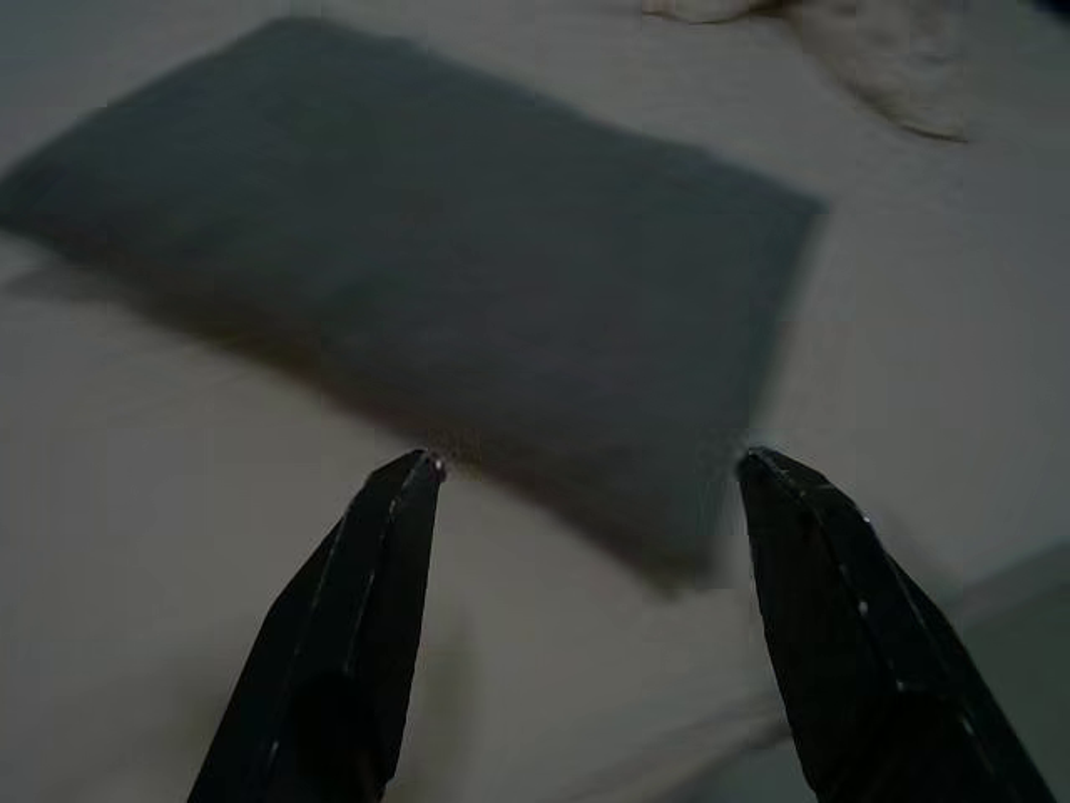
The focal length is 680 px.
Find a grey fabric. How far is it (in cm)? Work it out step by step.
Location: (547, 288)
Edges: (104, 109), (755, 393)
Apparent size = √((755 - 104)² + (393 - 109)²) = 710 px
True size ≈ 35.4 cm
Distance = focal length · true size / apparent size = 680 · 35.4 / 710 = 33.9 cm
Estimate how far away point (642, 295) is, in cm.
31.6
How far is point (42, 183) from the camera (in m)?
0.331
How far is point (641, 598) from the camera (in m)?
0.342
